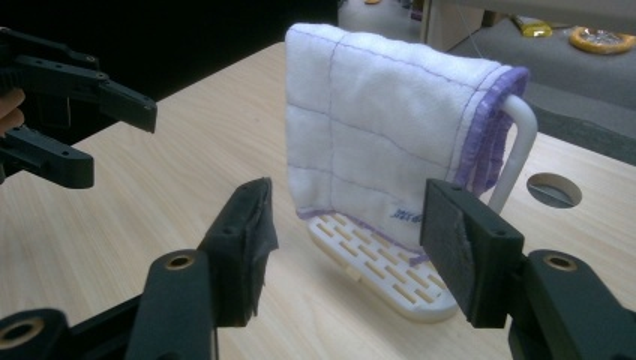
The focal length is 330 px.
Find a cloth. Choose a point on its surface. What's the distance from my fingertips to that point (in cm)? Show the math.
Where the fingertips would meet: pixel (343, 199), depth ~ 11.2 cm
Cloth: pixel (398, 123), depth ~ 16.8 cm
Ahead = object depth - fingertip depth = 16.8 - 11.2 = 5.6 cm
Right of the fingertips ~ 3.3 cm
Down from the fingertips ~ -3.5 cm
Total distance = sqrt(ahead**2 + right**2 + down**2) = sqrt(5.6**2 + 3.3**2 + (-3.5)**2) = 7.4 cm
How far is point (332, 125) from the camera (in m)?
0.203
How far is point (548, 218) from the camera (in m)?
0.316
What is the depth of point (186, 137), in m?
0.473
